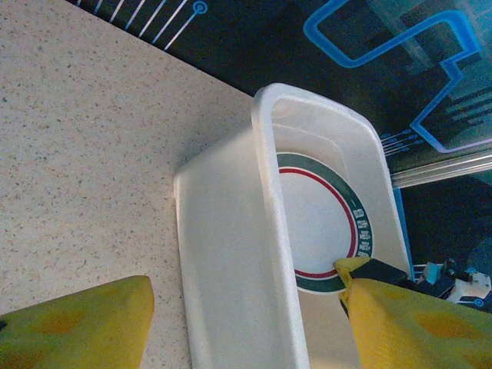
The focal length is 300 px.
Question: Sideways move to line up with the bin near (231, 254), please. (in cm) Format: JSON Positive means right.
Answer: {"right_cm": -1.7}

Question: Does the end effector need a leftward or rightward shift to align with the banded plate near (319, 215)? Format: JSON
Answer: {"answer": "right"}

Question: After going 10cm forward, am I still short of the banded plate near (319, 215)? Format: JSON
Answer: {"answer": true}

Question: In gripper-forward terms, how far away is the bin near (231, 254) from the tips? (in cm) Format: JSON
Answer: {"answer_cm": 14.4}

